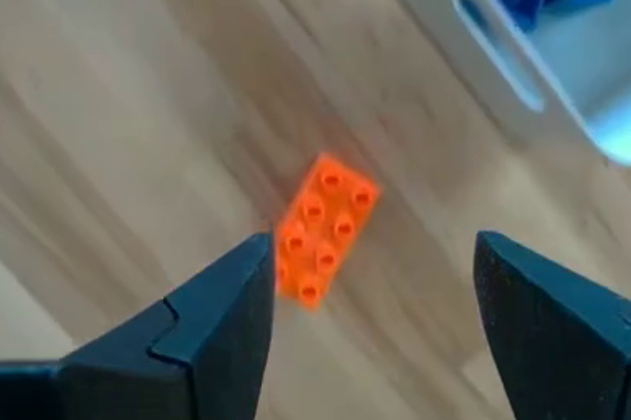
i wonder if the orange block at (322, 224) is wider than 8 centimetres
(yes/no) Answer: no
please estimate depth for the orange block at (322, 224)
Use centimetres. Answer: 23.9
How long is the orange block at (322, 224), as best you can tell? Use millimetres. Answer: 64
